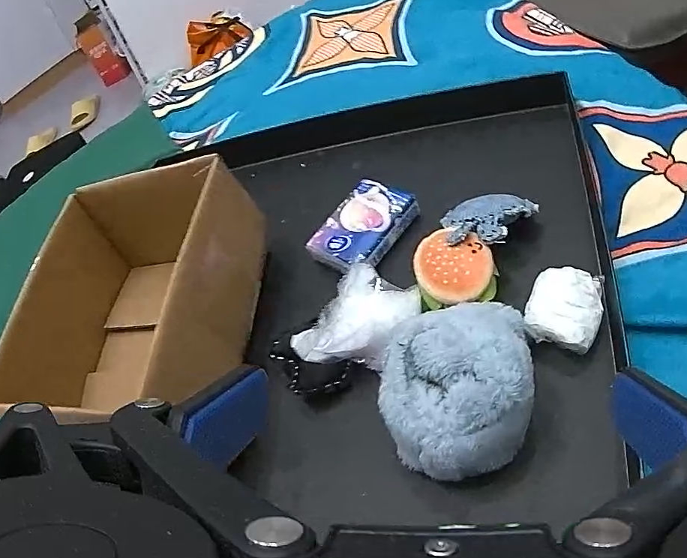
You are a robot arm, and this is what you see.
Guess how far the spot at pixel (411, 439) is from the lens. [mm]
Approximately 260mm
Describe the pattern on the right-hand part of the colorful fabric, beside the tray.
a large cream flower-like design
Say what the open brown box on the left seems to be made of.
cardboard
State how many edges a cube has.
A cube has twelve edges.
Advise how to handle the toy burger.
Grip it gently around its sides and lift it slowly, so the things touching it aren't dragged along.
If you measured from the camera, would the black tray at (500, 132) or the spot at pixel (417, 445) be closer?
The spot at pixel (417, 445)
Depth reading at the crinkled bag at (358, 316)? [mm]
Approximately 326mm
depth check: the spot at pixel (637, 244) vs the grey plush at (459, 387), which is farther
The spot at pixel (637, 244)
